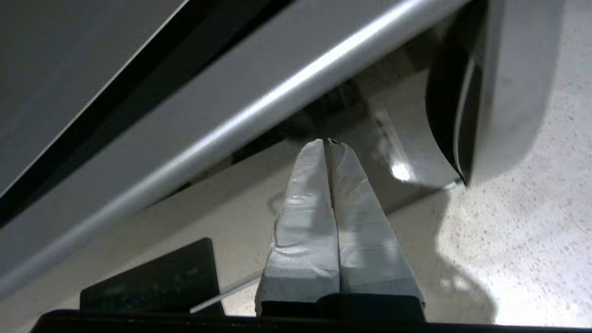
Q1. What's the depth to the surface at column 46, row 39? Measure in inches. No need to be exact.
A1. 6 in.

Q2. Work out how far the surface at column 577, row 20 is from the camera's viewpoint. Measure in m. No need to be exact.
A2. 0.30 m.

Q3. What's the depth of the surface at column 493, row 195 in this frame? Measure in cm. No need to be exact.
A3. 29 cm.

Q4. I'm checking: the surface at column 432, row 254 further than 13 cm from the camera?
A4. Yes.

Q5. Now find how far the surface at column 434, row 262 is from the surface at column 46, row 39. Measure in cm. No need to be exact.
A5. 35 cm.

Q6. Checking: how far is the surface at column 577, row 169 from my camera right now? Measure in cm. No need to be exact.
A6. 27 cm.

